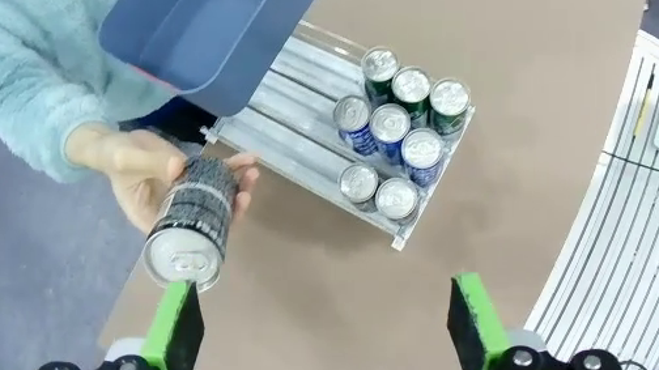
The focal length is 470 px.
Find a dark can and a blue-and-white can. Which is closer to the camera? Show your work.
Dark can: pixel (188, 234), depth ≈ 28.1 cm
Blue-and-white can: pixel (421, 145), depth ≈ 57.9 cm
Comparison: 28.1 < 57.9
Closer to the camera: dark can
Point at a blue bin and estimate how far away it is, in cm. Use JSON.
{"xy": [203, 18], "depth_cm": 60.1}
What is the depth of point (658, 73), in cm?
80.2
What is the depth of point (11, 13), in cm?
49.2
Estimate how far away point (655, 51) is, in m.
0.819
